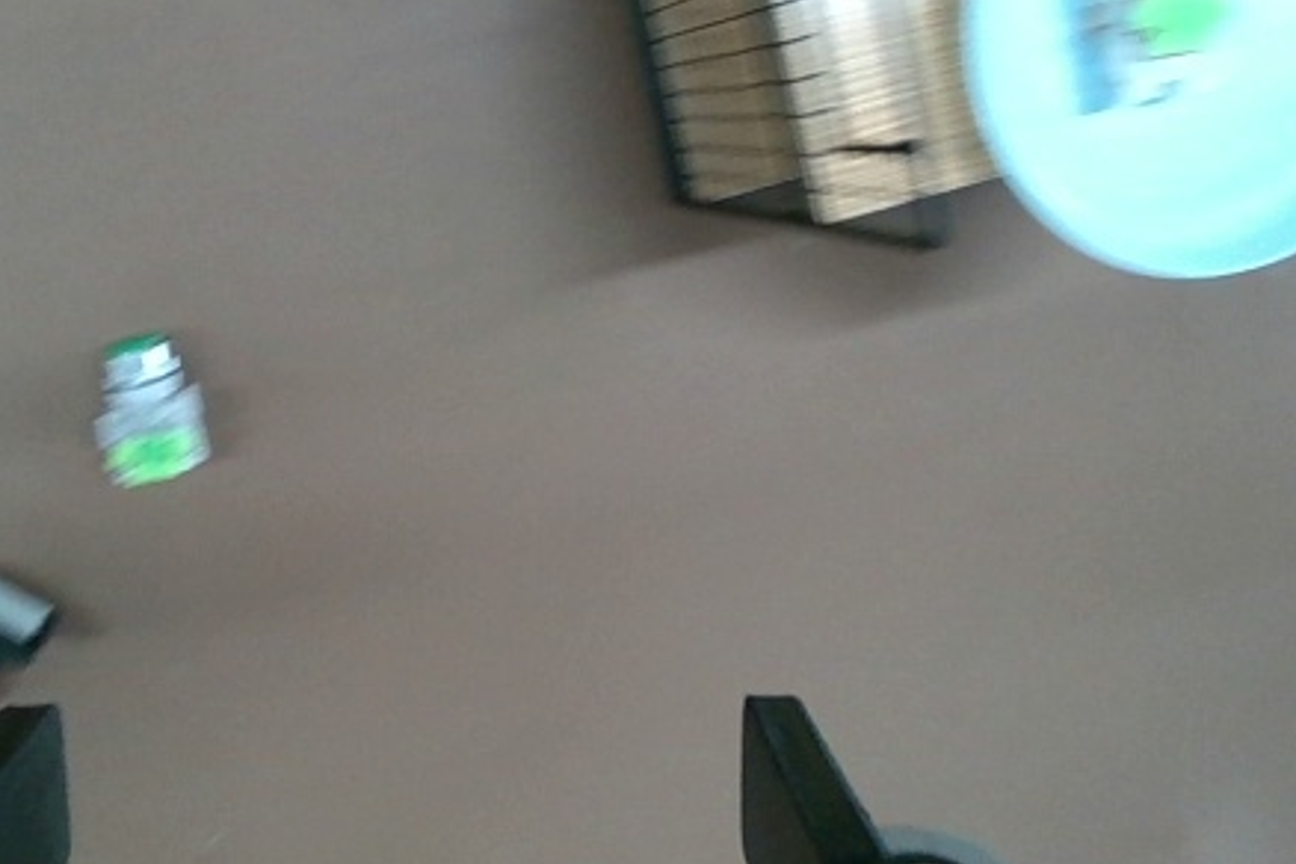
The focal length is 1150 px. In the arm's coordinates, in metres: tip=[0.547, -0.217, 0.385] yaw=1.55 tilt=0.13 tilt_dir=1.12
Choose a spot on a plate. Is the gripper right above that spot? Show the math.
Plate: at (1273, 164)
Where the gripper would land: (361, 308)
Error right in the image ≈ 0.338 m
Error up in the image ≈ 0.068 m
Image right, in the arm's axes = (cos(yaw), sin(yaw)) = (cos(1.55), sin(1.55)) = (0.021, 1.000)
Image up, in the arm's axes = (-sin(yaw), cos(yaw)) = (-1.000, 0.021)
Move = error right × image right + error up × image up = 0.338 × (0.021, 1.000) + 0.068 × (-1.000, 0.021) = (-0.061, 0.339) m
Goal = tip + move = (0.547, -0.217) + (-0.061, 0.339) = (0.486, 0.122) m
Distance to move = √((-0.061)² + 0.339²) = 0.344 m
Lined up (within 0.02 m)? 0.344 ≥ 0.02, so no
